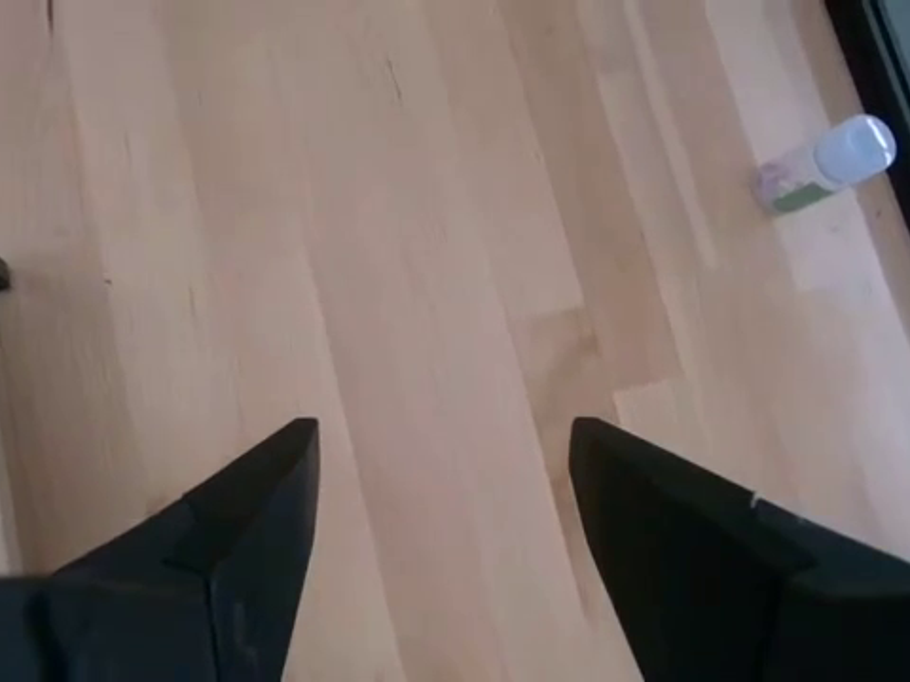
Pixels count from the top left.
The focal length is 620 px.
**How much should the hand move in the plane at right angles to the fingers to point right at the small white-capped bottle? No need to be exact.**
right: 9 in, up: 1 in

**Teleop check — nudging the hand 20 in forward, would it still be short of the small white-capped bottle?**
no

